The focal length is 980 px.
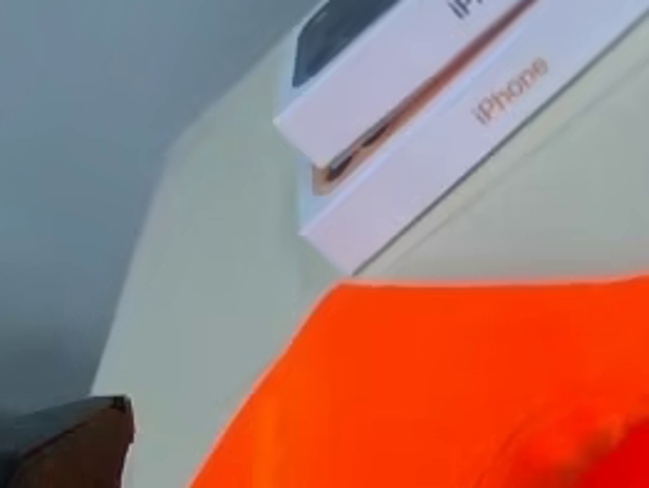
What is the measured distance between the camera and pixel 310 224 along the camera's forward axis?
390 mm

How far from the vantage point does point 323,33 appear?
1.380ft

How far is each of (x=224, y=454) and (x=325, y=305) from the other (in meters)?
0.059

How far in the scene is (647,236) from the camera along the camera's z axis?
0.258 meters

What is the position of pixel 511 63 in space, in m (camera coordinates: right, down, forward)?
(0.067, -0.064, 0.356)

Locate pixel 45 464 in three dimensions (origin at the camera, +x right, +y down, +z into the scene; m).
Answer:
(-0.023, 0.018, 0.079)

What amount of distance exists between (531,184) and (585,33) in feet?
0.200

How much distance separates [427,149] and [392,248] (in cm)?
4.0

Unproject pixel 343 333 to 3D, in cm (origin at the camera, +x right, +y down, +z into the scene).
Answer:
(0.6, 2.8, 30.2)

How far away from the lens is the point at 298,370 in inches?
12.11

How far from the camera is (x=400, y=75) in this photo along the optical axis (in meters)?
0.373

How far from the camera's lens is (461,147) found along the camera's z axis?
366 mm

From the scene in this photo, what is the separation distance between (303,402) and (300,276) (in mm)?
140

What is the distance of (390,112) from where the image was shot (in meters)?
0.379

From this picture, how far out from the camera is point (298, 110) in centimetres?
38.8

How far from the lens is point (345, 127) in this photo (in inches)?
15.16
